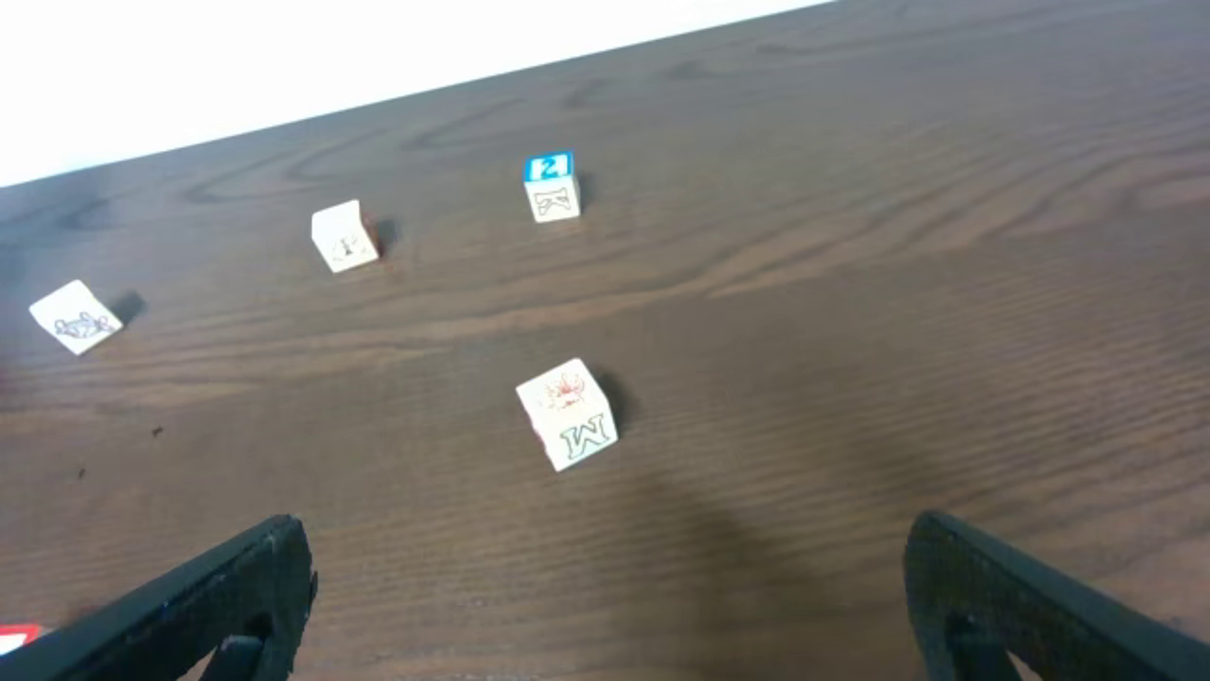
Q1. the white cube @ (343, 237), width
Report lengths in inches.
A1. 1.3 in

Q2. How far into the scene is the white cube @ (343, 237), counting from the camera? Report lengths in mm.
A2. 376 mm

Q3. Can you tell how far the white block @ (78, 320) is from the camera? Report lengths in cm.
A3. 37.2 cm

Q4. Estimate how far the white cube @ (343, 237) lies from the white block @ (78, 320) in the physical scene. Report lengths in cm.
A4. 17.0 cm

